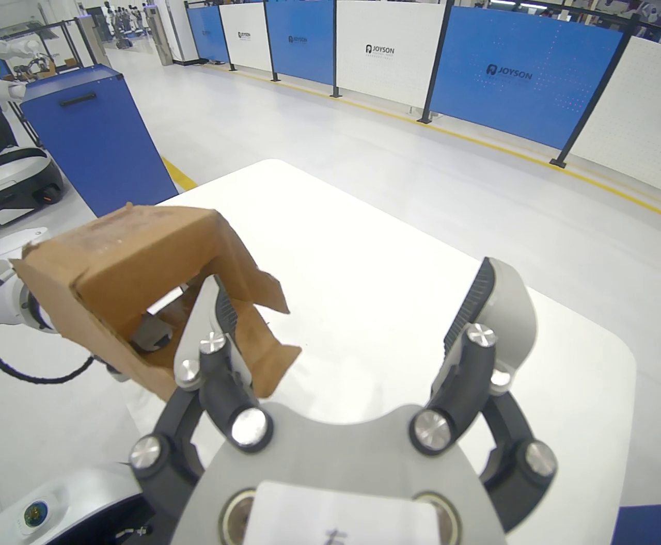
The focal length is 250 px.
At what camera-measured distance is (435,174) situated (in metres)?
2.164

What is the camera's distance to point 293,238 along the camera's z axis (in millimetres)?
553

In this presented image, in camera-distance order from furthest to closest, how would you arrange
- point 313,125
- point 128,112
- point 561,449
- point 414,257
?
point 313,125
point 128,112
point 414,257
point 561,449

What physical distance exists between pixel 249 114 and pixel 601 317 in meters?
3.902

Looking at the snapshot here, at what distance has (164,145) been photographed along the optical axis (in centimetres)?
252.7

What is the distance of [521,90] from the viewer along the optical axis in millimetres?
2239

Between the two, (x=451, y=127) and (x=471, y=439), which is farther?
(x=451, y=127)

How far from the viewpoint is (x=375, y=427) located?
0.060 m

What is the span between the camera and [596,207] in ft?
6.114

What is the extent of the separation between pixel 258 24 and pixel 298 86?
1.133 meters

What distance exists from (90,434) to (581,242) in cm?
272.7

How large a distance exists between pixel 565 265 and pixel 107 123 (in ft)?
8.288

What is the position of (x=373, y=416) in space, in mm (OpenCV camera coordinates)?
(47, 205, 324)

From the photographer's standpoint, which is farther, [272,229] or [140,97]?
[140,97]

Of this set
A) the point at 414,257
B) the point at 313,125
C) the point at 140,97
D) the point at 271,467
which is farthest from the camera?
the point at 140,97

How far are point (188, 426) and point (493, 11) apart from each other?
336.3cm

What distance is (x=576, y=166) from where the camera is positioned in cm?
229.9

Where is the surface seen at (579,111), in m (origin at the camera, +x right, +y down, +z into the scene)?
(2.095, -1.310, 2.009)

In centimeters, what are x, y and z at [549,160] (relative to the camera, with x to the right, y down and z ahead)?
(210.1, -101.1, 238.7)

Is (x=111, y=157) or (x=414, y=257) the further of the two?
(x=111, y=157)

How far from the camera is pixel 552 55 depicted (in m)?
1.933

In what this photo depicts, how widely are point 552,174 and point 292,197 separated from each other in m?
2.682

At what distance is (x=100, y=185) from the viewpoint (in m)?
1.124
